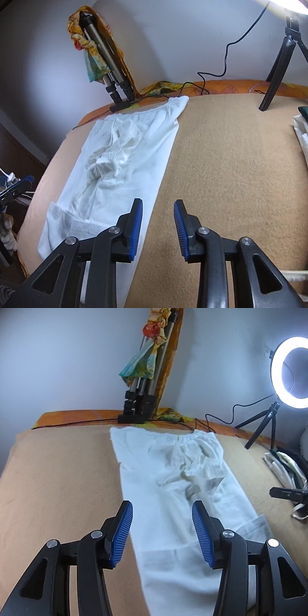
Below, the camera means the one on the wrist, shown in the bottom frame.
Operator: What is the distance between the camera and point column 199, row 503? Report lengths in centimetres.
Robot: 10.8 centimetres
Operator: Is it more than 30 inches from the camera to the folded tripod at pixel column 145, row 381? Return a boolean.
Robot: False
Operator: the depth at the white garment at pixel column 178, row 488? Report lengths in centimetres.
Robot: 23.7 centimetres
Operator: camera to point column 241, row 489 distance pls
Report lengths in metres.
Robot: 0.262 metres
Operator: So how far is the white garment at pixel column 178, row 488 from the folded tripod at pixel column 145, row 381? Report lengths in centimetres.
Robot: 24.2 centimetres
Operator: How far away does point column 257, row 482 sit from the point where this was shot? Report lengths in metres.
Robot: 0.304 metres
